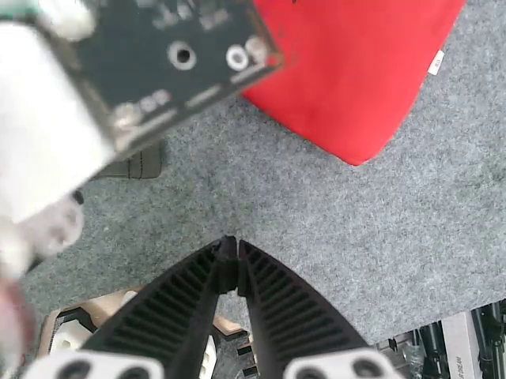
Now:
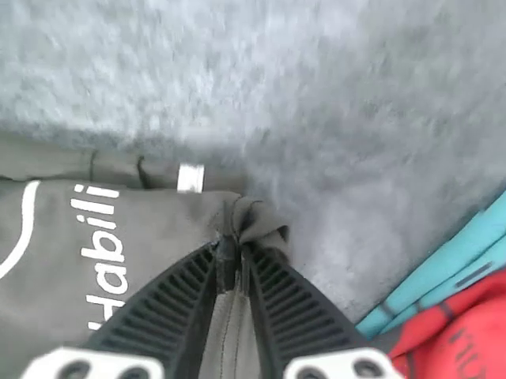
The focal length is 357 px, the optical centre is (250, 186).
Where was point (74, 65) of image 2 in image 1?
out of view
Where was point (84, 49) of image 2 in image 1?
out of view
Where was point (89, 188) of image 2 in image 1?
out of view
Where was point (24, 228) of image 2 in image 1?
out of view
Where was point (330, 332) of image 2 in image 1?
on the gripper
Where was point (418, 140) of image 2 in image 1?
out of view
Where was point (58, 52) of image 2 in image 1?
out of view
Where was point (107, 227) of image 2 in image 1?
out of view
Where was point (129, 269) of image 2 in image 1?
out of view
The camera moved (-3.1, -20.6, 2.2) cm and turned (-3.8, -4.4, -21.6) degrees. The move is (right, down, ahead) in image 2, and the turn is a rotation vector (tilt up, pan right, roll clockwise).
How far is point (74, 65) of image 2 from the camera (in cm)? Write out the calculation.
Match in image 1: out of view, so can't triangulate
Estimated depth ≈ 15.1 cm
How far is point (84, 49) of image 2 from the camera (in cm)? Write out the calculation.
Match in image 1: out of view, so can't triangulate
Estimated depth ≈ 15.0 cm
